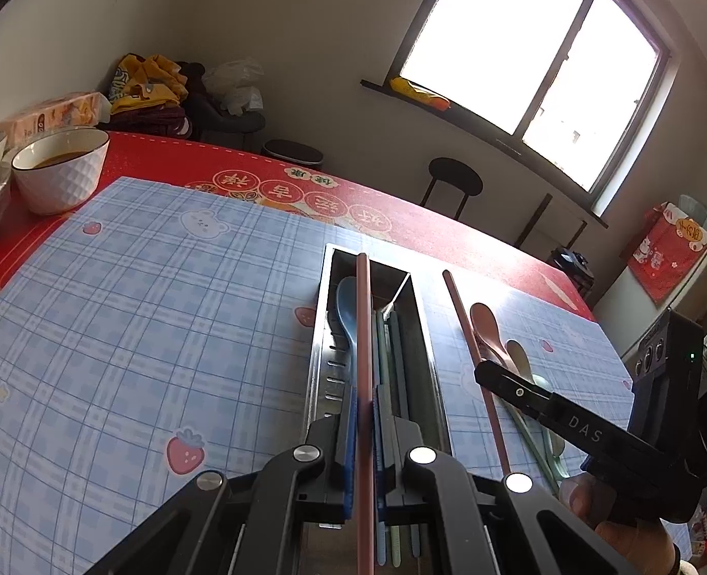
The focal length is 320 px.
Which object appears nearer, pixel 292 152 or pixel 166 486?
pixel 166 486

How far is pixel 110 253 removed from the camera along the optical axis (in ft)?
0.794

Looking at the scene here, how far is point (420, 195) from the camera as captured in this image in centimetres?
133.9

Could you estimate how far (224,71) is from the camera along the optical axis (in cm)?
80.4

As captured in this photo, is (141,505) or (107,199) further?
(107,199)

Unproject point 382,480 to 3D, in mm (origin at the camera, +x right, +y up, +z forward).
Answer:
(7, -50, 71)

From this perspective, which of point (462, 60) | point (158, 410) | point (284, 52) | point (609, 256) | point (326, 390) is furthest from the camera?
point (609, 256)

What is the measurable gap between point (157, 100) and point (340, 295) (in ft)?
2.412

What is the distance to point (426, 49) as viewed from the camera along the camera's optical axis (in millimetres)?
1055

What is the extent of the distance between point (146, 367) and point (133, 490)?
0.292ft

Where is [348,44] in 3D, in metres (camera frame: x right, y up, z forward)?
(-0.025, 0.932, 0.941)

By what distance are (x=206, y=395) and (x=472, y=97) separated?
1.526 meters

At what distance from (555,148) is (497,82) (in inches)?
19.53

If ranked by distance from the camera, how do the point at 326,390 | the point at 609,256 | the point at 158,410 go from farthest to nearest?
the point at 609,256
the point at 326,390
the point at 158,410

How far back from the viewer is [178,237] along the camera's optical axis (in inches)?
11.68

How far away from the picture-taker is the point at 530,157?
1.320m

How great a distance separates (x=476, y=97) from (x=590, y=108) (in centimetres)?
72.8

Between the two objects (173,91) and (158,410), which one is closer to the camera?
(158,410)

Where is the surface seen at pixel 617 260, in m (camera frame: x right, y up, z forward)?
(1.740, 0.221, 1.541)

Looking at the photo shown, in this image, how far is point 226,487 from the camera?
63mm

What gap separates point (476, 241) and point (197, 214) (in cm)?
51.2

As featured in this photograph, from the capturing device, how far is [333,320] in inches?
11.22

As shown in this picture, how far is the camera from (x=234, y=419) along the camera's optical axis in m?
0.182
